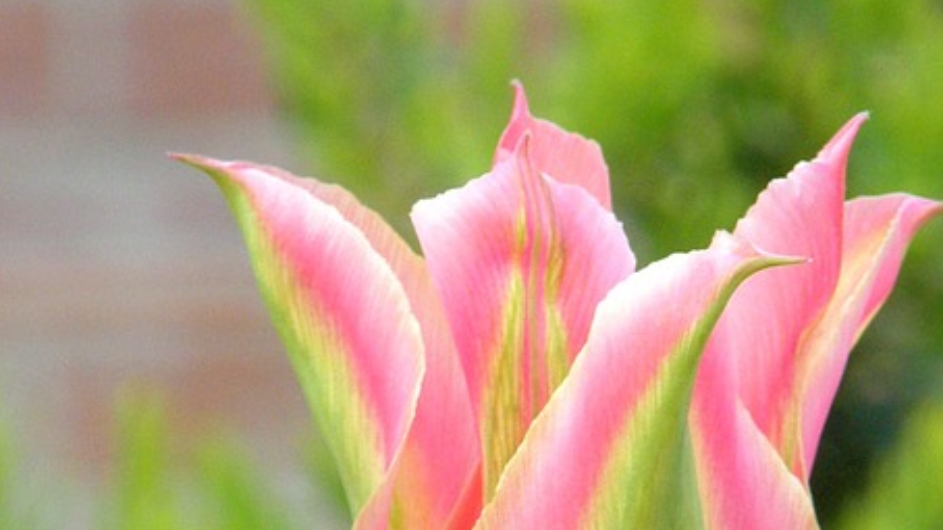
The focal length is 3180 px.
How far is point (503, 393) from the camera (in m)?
0.231
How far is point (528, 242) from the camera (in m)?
0.231
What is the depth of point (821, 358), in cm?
23.0
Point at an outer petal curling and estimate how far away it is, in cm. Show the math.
Pixel: (331, 316)
Endpoints: (260, 167), (393, 454)
Size in pixels = √((393 - 260)² + (454 - 167)²) = 316 px
Actual size ≈ 2.3 cm
Depth = focal length × actual size / size in pixels = 3180 × 2.3 / 316 = 23.1 cm
